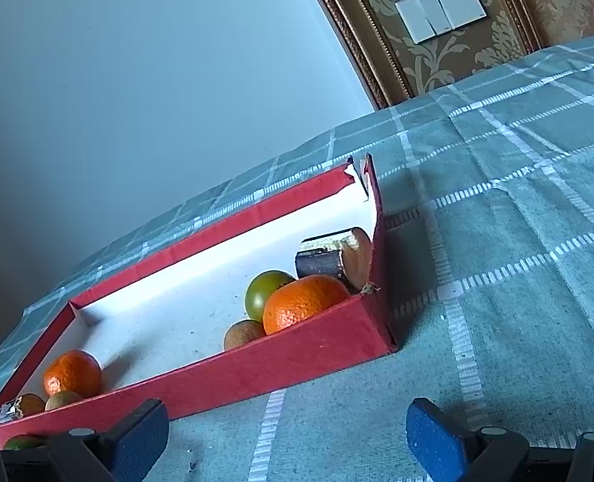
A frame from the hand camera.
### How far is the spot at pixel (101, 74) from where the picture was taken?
about 85.7 centimeters

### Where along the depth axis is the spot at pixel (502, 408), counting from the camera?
about 14.5 centimeters

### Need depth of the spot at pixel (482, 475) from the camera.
about 7.0 centimeters

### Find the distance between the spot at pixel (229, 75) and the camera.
about 88.7 centimeters

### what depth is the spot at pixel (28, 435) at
about 24.9 centimeters

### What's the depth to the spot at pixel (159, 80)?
about 87.5 centimeters

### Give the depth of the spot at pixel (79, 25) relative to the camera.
about 81.7 centimeters

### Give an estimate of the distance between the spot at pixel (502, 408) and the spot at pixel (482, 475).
about 8.6 centimeters

